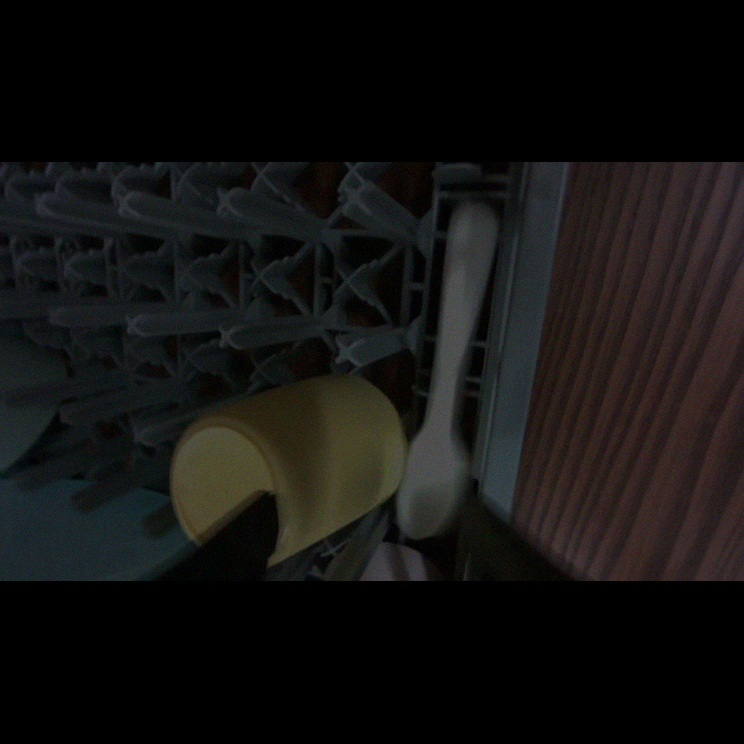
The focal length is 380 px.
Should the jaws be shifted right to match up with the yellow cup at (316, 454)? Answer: no
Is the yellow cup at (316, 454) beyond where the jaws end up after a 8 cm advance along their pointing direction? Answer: no
